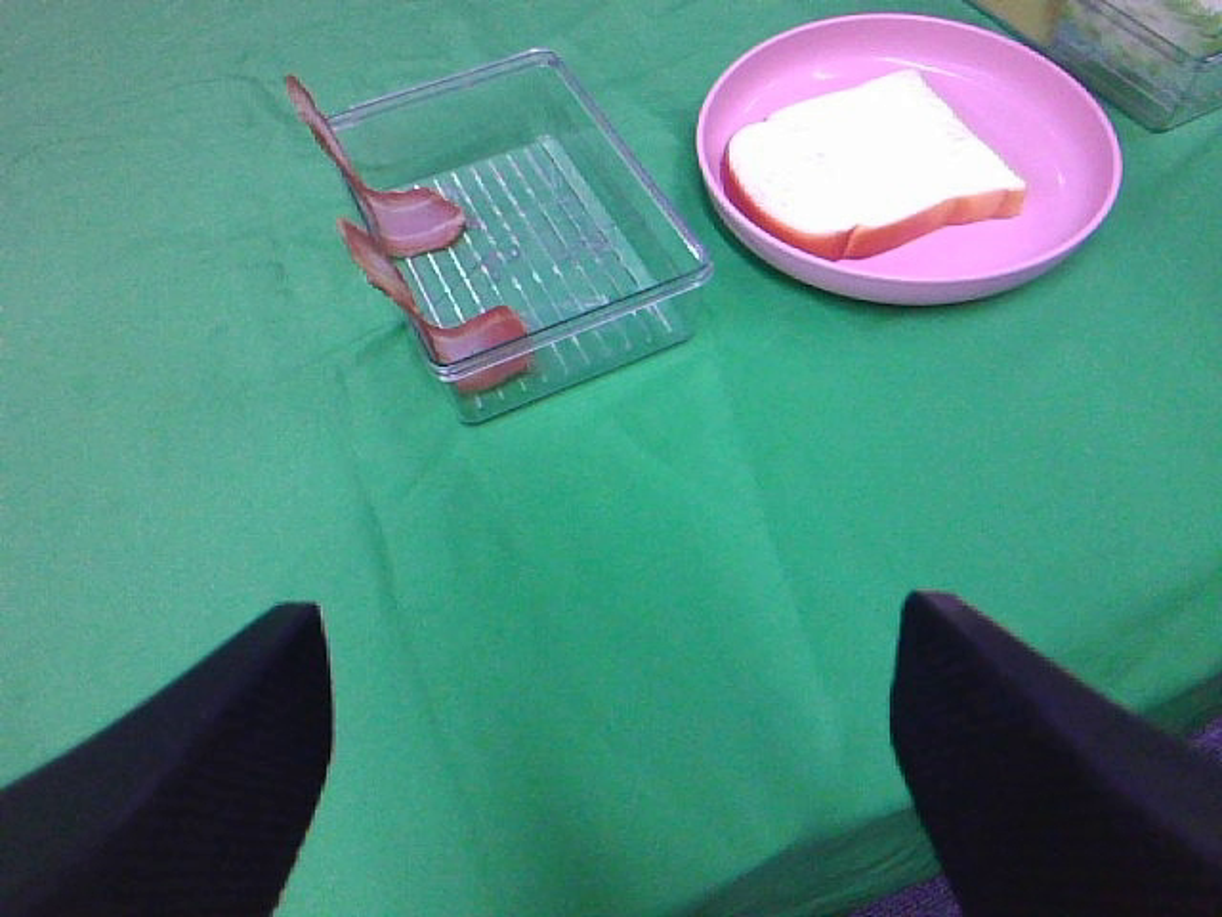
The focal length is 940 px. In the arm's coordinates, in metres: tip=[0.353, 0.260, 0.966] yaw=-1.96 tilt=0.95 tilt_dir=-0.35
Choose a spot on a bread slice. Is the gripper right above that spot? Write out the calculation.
Bread slice: pixel (860, 170)
Going straight down, the gripper lands at: (625, 900)
Offset right in the image ≈ 0.122 m
Offset up in the image ≈ 0.325 m
Image right, in the arm's axes = (cos(yaw), sin(yaw)) = (cos(-1.96), sin(-1.96)) = (-0.379, -0.925)
Image up, in the arm's axes = (-sin(yaw), cos(yaw)) = (0.925, -0.379)
Move = offset right × image right + offset up × image up = 0.122 × (-0.379, -0.925) + 0.325 × (0.925, -0.379) = (0.254, -0.236) m
Goal = tip + move = (0.353, 0.260) + (0.254, -0.236) = (0.607, 0.024) m
Distance to move = √(0.254² + (-0.236)²) = 0.347 m
Lined up (within 0.02 m)? 0.347 ≥ 0.02, so no
